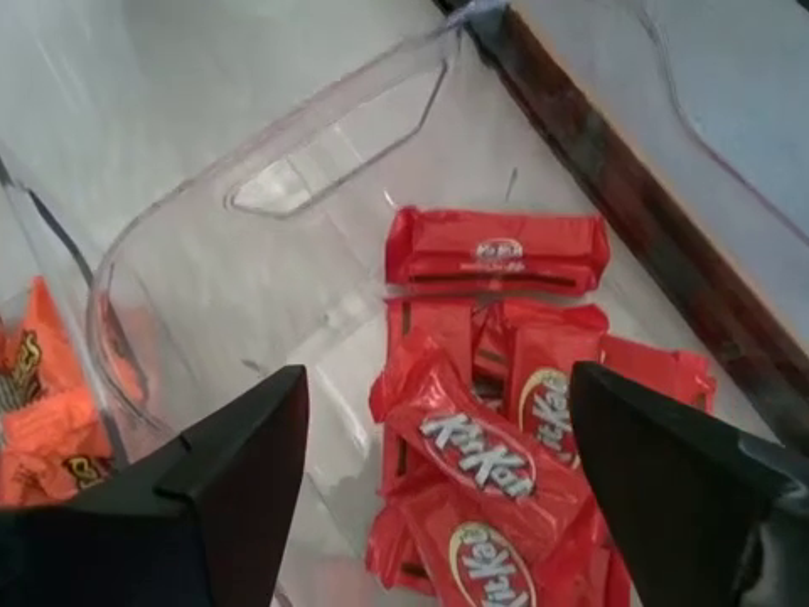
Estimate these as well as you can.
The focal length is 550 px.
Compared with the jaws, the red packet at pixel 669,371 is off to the right.
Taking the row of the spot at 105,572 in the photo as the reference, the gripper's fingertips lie above it.
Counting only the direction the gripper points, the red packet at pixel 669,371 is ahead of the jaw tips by 0.078 metres.
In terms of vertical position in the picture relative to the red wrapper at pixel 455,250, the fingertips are further down.
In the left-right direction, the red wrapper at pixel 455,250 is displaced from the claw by 0.014 metres to the right.
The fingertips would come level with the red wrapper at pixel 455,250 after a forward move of 0.107 metres.
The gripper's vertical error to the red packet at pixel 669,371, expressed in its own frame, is 0.036 metres down.
